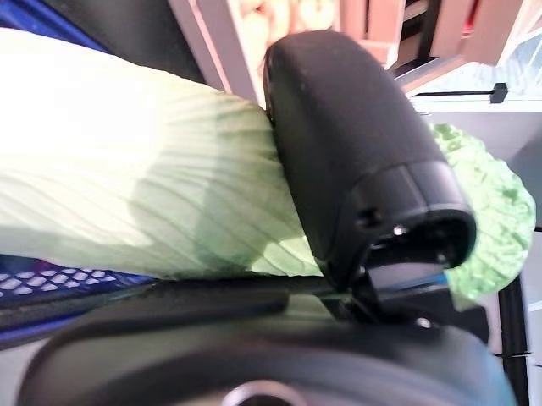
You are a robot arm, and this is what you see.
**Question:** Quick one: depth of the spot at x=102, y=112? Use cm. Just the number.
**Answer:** 9.2

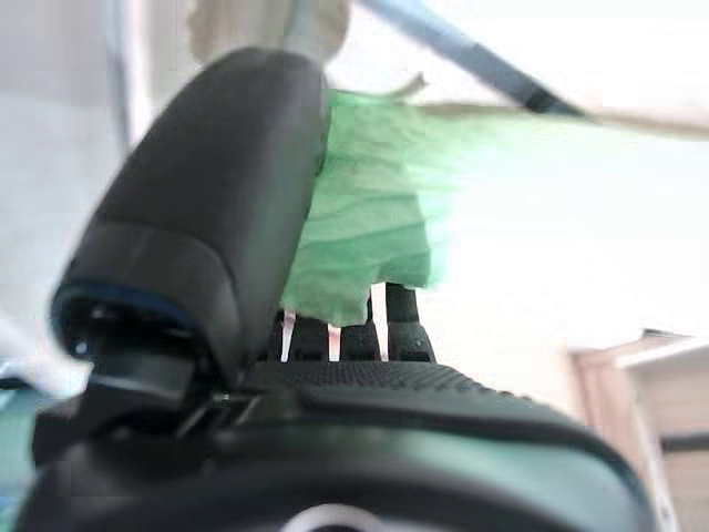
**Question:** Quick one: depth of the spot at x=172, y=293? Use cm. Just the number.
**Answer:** 4.9

